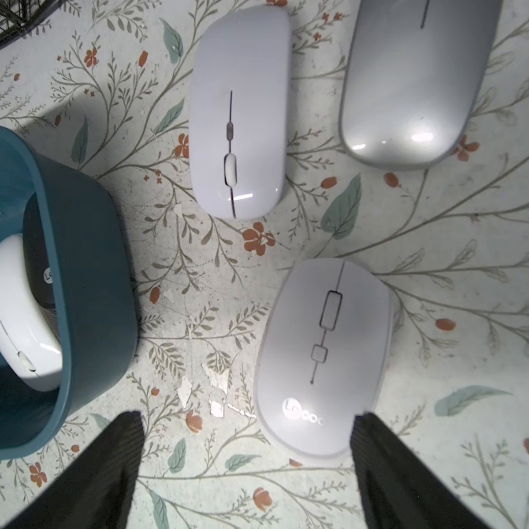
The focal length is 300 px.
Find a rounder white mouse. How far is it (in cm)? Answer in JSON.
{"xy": [23, 337], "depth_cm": 19.9}
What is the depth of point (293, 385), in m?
0.140
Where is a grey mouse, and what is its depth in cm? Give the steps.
Location: (422, 42)
Edge pixels: (347, 66), (477, 90)
Span in pixels = √((477 - 347)² + (90 - 66)²) = 132 px
Physical span ≈ 5.7 cm
Distance from the camera = focal length × physical span / span in pixels = 300 × 5.7 / 132 = 13.0 cm
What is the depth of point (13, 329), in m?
0.200
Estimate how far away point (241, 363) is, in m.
0.182
